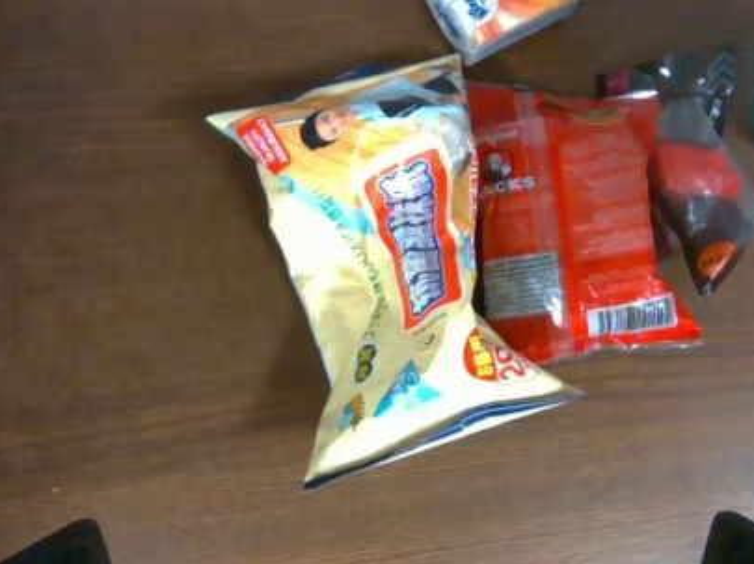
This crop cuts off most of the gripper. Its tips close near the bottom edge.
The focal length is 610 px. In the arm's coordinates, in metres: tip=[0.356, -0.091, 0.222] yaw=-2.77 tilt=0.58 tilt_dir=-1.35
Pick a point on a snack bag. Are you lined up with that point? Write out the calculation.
Snack bag: pixel (362, 147)
Going straight down, the gripper lands at: (368, 455)
Offset right in the picture ≈ -0.006 m
Offset up in the picture ≈ 0.143 m
Picture right, in the arm's axes = (cos(yaw), sin(yaw)) = (cos(-2.77), sin(-2.77)) = (-0.932, -0.363)
Picture up, in the arm's axes = (-sin(yaw), cos(yaw)) = (0.363, -0.932)
Move = offset right · picture right + offset up · picture up = -0.006 · (-0.932, -0.363) + 0.143 · (0.363, -0.932) = (0.058, -0.131) m
New position = tip + move = (0.356, -0.091) + (0.058, -0.131) = (0.414, -0.222) m
Length of the move = √(0.058² + (-0.131)²) = 0.143 m
Lined up (within 0.02 m)? 0.143 ≥ 0.02, so no
